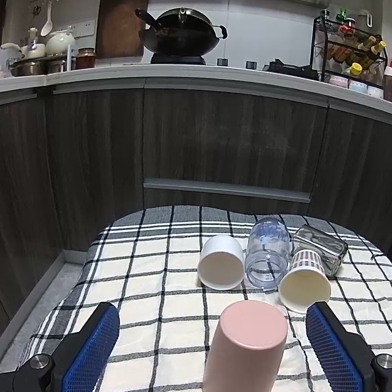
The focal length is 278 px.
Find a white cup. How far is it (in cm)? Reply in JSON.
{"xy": [221, 262], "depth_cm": 39.0}
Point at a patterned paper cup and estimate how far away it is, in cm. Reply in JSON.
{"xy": [305, 283], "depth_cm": 36.3}
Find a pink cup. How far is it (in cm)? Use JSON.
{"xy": [245, 359], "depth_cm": 19.9}
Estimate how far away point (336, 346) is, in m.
0.082
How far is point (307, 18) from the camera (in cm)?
104.2
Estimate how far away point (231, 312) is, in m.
0.227
